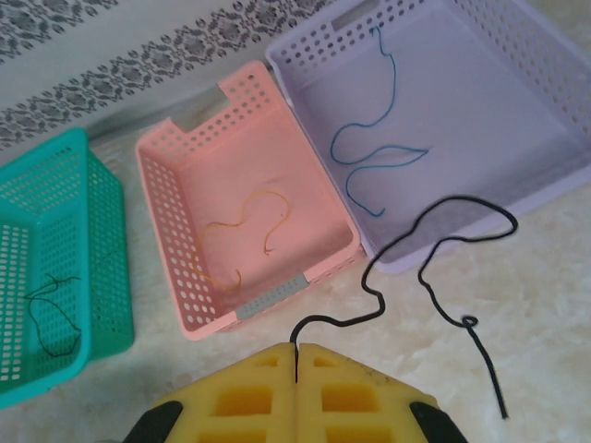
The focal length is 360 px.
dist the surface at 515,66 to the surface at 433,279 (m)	0.264
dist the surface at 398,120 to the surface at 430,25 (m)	0.149
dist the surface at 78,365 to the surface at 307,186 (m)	0.327
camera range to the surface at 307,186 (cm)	47.0
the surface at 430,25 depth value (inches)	19.1
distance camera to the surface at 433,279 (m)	0.383
